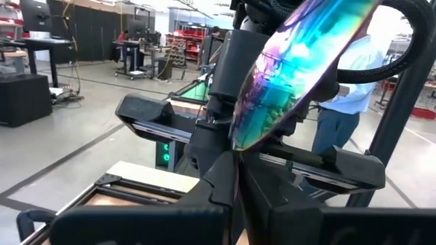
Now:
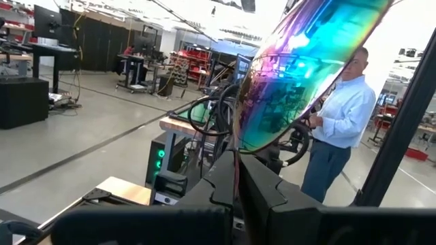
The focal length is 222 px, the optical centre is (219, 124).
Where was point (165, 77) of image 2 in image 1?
[163, 60]
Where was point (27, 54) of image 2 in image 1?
[21, 50]
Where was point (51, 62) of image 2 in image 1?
[47, 56]
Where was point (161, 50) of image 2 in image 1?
[155, 32]
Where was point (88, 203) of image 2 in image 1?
[100, 188]
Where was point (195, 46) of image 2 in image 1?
[190, 25]
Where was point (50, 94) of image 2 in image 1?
[51, 88]
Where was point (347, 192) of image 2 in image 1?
hidden
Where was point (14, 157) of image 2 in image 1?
[27, 153]
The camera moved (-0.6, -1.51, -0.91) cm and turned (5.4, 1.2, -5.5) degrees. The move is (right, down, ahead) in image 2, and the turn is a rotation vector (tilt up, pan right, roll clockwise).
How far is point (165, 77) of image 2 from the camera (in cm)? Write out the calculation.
In image 1: (163, 60)
Lens distortion: small
With the camera's turn undone = (163, 60) rotated by (-5.4, -1.2, 5.5) degrees = (165, 77)
Parallax in x = 165 - 165 = 0 px, too small to triangulate
Depth by eye ~ 490.7 cm
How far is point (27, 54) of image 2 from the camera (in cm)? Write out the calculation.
In image 1: (21, 50)
Lens distortion: small
With the camera's turn undone = (21, 50) rotated by (-5.4, -1.2, 5.5) degrees = (26, 53)
Parallax in x = 26 - 27 = -1 px, too small to triangulate
Depth by eye ~ 280.7 cm
